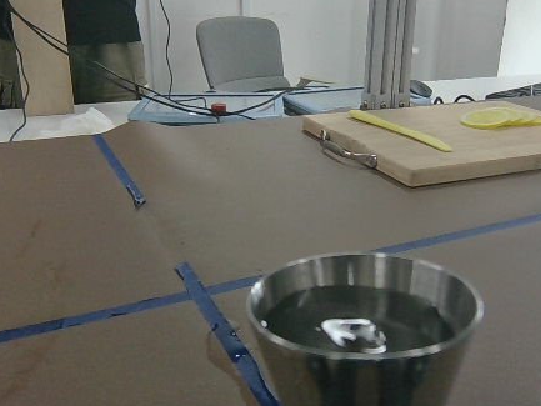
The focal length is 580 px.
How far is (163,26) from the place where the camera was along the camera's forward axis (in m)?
2.525

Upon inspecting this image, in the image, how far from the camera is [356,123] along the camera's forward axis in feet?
2.253

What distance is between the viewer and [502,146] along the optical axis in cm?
59.6

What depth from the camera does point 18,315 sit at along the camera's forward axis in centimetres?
33.5

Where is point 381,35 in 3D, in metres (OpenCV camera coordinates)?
(0.148, -0.223, 0.760)

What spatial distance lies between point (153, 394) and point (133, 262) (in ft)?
0.448

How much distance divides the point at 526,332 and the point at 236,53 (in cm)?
212.1

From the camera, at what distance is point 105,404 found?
10.48 inches

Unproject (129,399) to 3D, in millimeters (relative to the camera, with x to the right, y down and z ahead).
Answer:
(-63, 88, 269)

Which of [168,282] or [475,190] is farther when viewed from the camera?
[475,190]

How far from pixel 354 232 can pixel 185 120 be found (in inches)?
28.31

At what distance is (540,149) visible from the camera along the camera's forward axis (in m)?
0.587

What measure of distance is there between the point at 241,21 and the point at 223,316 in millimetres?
2112

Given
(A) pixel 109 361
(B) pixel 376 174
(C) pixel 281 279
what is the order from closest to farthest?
1. (C) pixel 281 279
2. (A) pixel 109 361
3. (B) pixel 376 174

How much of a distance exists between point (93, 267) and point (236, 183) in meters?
0.187

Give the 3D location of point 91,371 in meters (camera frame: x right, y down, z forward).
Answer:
(-0.085, 0.081, 0.288)

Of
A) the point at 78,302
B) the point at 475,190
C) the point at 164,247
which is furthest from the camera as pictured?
the point at 475,190

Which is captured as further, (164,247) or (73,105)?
(73,105)

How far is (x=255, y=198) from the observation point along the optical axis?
1.658 feet

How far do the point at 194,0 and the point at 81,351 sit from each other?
2.453 metres

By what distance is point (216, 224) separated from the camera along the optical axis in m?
0.454

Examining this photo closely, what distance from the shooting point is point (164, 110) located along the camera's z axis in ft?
3.765

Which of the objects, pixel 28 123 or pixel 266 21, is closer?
pixel 28 123
